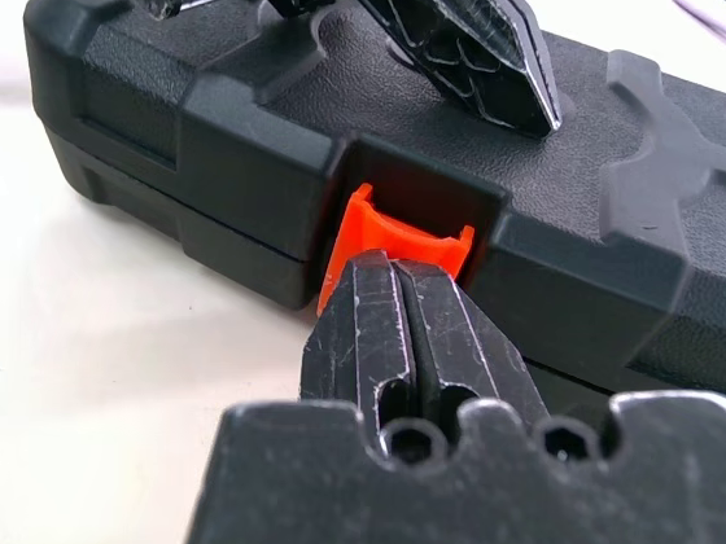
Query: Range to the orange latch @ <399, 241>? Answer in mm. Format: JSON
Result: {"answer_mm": 106}
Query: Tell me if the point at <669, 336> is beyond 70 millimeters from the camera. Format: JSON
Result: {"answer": true}
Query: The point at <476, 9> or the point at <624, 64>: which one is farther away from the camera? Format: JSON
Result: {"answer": "point at <624, 64>"}
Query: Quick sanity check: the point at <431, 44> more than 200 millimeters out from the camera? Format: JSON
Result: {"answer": false}
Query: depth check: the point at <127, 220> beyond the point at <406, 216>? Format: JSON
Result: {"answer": true}
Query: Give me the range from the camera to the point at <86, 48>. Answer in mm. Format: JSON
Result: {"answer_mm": 122}
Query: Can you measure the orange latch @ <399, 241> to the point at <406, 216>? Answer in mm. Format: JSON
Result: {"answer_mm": 15}
